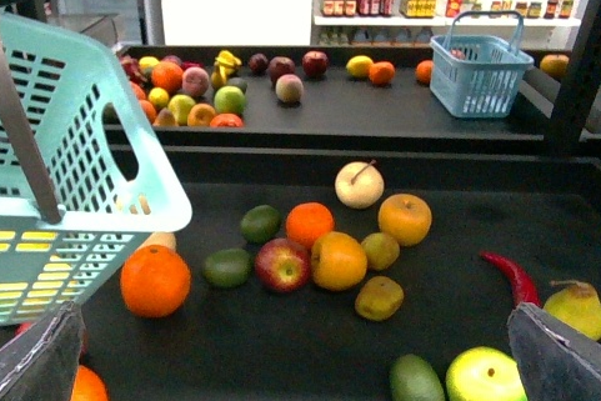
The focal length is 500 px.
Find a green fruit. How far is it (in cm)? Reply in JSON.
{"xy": [416, 387], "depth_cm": 53.0}
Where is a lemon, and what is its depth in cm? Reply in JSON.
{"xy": [357, 66], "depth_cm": 153.8}
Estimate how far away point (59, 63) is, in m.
0.55
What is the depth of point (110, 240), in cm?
39.8
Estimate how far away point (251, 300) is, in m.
0.71
